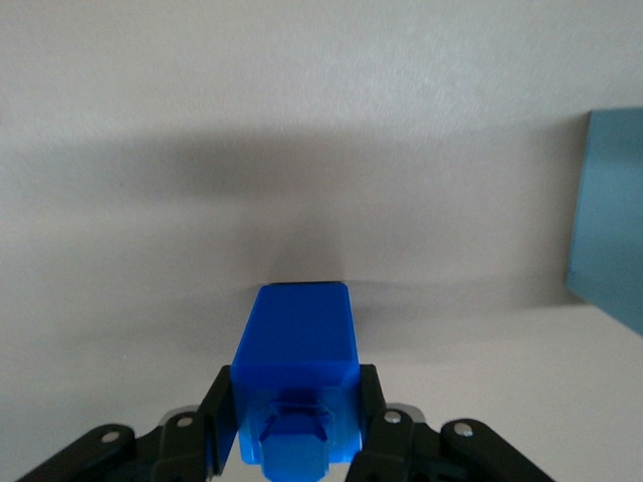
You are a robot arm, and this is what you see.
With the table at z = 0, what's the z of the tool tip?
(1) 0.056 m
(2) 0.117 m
(1) 0.056 m
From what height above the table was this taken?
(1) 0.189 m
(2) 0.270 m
(1) 0.189 m
